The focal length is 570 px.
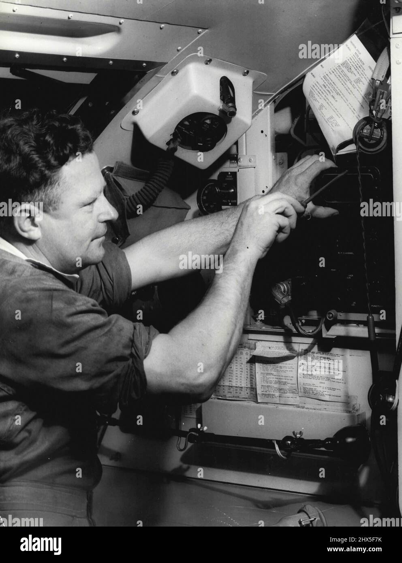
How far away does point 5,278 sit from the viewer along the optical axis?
144cm

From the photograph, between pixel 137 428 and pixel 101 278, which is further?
pixel 137 428

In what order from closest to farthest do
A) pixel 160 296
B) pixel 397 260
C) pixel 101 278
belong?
pixel 397 260 → pixel 101 278 → pixel 160 296

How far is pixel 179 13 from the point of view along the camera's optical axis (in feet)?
5.66

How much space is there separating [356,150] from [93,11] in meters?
0.90

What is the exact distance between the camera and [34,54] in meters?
1.75

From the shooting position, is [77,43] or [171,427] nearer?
[77,43]

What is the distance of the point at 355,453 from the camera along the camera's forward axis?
1918 mm

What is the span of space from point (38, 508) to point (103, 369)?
529 mm

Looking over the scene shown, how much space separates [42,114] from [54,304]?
631 mm

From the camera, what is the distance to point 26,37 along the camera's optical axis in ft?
5.63

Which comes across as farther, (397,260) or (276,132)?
(276,132)

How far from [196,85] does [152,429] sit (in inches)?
53.8

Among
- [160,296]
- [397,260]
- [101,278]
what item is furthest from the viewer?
[160,296]

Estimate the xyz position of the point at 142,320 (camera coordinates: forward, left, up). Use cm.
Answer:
(226, 23, -15)

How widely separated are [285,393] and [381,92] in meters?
1.10

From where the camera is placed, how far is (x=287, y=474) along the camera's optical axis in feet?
7.07

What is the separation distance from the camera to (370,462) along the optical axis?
6.57 ft

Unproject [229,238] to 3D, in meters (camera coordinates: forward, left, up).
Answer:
(1.96, -0.10, 0.15)

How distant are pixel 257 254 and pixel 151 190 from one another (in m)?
0.65

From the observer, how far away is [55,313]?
138 centimetres

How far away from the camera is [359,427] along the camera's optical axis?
194cm

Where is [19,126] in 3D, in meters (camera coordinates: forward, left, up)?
(1.61, 0.51, 0.44)
